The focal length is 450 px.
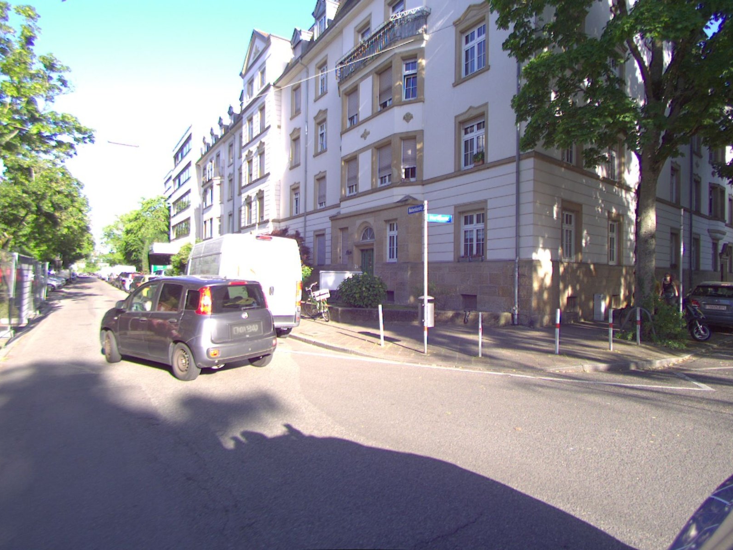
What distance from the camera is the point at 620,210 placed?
1796 centimetres

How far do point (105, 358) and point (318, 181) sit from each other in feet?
63.5

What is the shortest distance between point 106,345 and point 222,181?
3809cm

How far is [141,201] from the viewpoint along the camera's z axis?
223ft

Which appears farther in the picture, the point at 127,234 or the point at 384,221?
the point at 127,234

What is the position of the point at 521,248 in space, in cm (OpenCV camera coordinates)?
(474, -79, 1402)

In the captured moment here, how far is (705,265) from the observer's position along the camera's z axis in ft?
85.6

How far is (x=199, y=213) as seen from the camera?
5259 cm

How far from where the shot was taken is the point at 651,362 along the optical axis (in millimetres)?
8932

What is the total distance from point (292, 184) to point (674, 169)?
2091 centimetres

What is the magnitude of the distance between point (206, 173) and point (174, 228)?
27049mm

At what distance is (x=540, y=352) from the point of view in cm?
941

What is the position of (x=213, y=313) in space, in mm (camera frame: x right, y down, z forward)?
(-2198, 529, 6489)

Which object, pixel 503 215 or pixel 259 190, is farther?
pixel 259 190

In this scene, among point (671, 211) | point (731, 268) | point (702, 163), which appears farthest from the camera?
point (731, 268)

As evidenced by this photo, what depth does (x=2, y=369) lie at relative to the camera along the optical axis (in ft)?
24.7

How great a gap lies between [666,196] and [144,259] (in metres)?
62.3

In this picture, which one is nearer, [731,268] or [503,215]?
[503,215]

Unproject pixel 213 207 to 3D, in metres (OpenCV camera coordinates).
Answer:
(-15.08, -6.33, 44.28)

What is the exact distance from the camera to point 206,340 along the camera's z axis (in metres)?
6.45

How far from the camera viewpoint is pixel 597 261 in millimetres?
16438

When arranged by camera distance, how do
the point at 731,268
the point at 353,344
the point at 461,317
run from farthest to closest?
1. the point at 731,268
2. the point at 461,317
3. the point at 353,344

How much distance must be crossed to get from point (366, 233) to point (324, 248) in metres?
5.32
